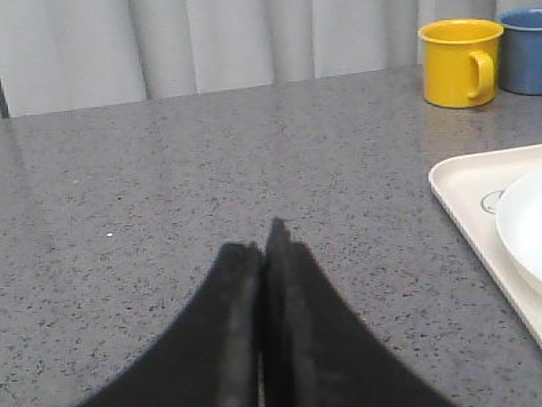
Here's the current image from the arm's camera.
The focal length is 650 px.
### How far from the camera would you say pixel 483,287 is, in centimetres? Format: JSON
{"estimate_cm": 39.1}

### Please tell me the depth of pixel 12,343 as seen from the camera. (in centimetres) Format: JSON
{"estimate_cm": 39.0}

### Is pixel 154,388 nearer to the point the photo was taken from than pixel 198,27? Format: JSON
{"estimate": true}

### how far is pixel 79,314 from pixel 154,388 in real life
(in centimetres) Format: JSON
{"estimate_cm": 35.2}

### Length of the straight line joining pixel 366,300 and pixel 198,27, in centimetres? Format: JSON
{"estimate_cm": 42.1}

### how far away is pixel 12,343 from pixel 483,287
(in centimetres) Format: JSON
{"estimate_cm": 27.6}

